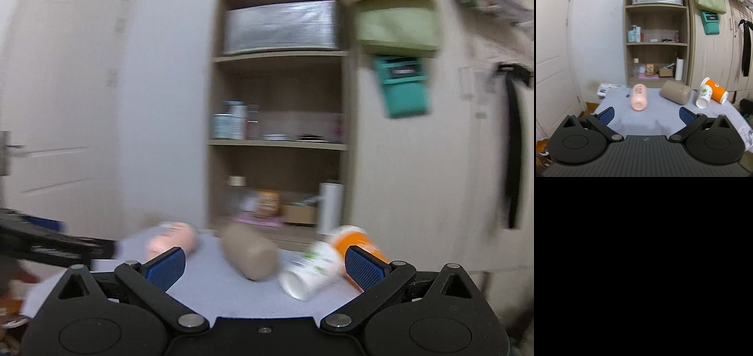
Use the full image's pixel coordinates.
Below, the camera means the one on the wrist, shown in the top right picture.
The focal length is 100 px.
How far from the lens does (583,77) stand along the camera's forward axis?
1204 mm

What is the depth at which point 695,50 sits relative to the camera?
61.8 centimetres

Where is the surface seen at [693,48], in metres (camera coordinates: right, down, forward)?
(0.335, -0.247, 0.626)

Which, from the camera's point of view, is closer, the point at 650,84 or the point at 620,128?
the point at 620,128

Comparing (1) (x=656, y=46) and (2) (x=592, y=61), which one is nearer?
(1) (x=656, y=46)

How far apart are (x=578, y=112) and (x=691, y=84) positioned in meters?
1.49

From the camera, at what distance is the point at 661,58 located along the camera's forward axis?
3.247 ft

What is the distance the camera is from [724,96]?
33.3 cm

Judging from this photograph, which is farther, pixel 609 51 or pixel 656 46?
pixel 609 51

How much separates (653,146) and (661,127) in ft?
0.81

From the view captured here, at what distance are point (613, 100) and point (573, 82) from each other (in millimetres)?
1120

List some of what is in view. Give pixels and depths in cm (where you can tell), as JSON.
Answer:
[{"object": "pink cup", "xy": [638, 97], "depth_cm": 33.4}, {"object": "orange paper cup", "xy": [717, 91], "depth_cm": 36.3}, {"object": "white box", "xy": [603, 90], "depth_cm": 94.4}, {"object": "grey-clothed table", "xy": [655, 122], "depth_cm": 29.5}, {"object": "taupe cup", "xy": [676, 94], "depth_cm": 36.2}, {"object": "white door", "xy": [550, 68]}]

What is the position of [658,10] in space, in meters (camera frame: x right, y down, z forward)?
(0.113, -0.615, 0.693)

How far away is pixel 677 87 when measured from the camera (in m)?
0.37

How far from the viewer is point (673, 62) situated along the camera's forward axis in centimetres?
94.5

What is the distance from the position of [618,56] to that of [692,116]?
43.59 inches

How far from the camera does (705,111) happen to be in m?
0.33

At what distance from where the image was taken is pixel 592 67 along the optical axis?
3.792ft
